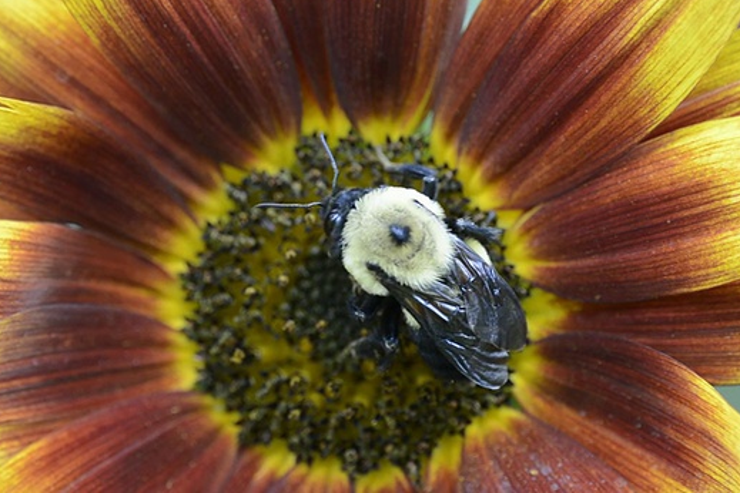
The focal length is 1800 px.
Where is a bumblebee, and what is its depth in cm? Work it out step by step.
Position in the image: (424, 279)
Edge pixels: (324, 140), (506, 379)
Apparent span = √((506 - 324)² + (379 - 140)²) = 300 px
Actual span ≈ 2.0 cm
Depth = focal length × actual span / apparent span = 1800 × 2.0 / 300 = 12.0 cm
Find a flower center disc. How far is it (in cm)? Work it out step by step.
Position in the image: (312, 325)
Edge pixels: (250, 174), (412, 479)
Apparent span = √((412 - 250)² + (479 - 174)²) = 345 px
Actual span ≈ 2.6 cm
Depth = focal length × actual span / apparent span = 1800 × 2.6 / 345 = 13.6 cm
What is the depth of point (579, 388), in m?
0.134
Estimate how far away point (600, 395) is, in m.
0.131
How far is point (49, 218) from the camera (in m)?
0.131
